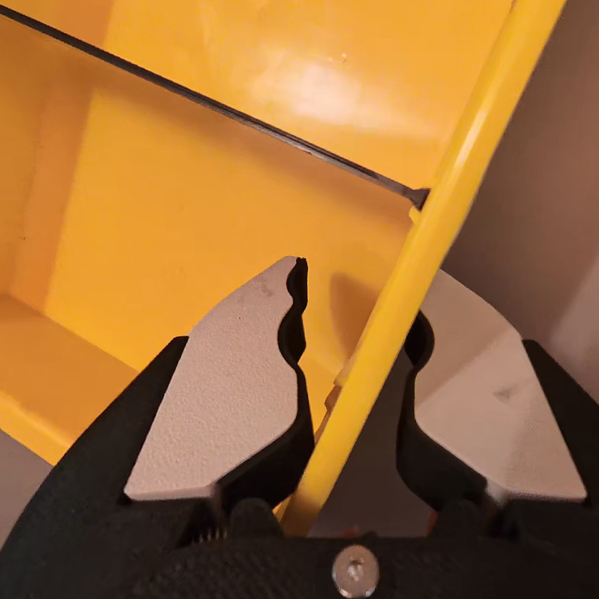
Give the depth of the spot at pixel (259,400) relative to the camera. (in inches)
Approximately 3.1 in
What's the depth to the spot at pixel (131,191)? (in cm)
Approximately 20.0 cm
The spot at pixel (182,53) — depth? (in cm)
Approximately 17.6 cm
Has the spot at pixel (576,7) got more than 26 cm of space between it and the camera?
No
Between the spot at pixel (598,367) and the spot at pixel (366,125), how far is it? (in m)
Approximately 0.122 m
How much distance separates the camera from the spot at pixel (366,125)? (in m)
Approximately 0.148 m
